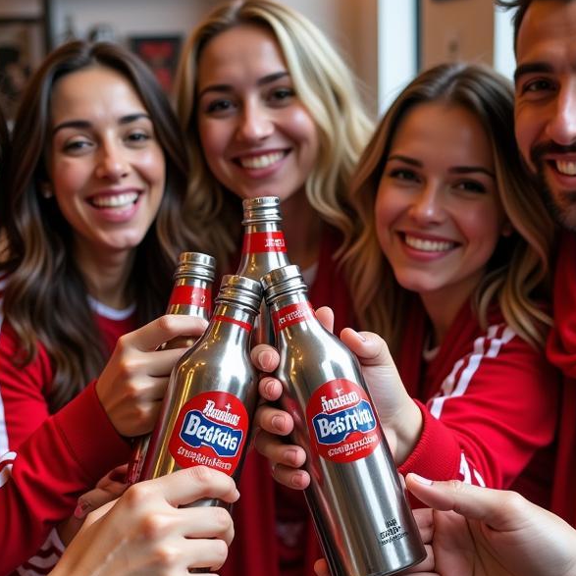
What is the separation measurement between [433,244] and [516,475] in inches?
15.5

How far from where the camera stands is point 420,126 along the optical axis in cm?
151

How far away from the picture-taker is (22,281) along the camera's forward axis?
4.97 ft

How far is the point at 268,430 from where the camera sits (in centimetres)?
102

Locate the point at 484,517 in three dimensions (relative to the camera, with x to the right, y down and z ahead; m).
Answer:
(0.22, 0.26, 1.00)

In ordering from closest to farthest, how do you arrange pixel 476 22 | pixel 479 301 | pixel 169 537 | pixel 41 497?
pixel 169 537 < pixel 41 497 < pixel 479 301 < pixel 476 22

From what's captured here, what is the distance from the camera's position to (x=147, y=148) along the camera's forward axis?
1.65 metres

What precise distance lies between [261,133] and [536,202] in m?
0.53

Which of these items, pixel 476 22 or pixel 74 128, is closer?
pixel 74 128

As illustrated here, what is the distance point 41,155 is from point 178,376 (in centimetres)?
76

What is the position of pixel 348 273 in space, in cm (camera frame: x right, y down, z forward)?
(11, -3, 164)

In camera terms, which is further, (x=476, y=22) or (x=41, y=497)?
(x=476, y=22)

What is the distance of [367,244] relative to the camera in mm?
1606

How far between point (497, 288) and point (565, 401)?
0.22 m

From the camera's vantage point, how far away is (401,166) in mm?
1521

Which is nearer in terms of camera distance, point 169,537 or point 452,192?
point 169,537

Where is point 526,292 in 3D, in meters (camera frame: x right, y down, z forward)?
(0.39, 0.01, 1.45)

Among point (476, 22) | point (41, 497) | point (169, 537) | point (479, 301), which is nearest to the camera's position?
point (169, 537)

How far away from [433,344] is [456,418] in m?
0.31

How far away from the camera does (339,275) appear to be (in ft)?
5.49

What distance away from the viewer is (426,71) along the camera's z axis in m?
1.57

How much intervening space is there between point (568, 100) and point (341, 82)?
0.60 m

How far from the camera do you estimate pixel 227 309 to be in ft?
3.33
